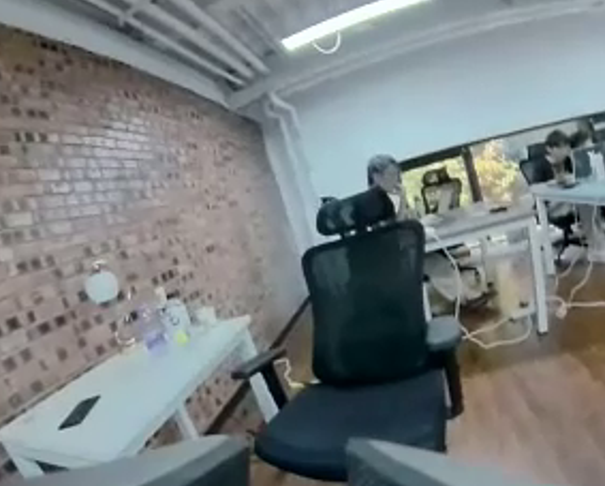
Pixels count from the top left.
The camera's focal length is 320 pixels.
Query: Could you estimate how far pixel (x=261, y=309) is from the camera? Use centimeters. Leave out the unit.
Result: 267.8
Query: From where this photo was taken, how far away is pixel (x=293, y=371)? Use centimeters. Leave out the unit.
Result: 225.3
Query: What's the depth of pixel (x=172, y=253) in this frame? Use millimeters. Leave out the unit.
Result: 1825
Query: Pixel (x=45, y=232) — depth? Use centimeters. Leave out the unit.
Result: 110.7
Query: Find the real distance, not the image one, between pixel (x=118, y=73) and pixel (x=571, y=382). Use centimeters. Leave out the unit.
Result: 300.4
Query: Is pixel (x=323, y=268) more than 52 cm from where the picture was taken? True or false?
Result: True.
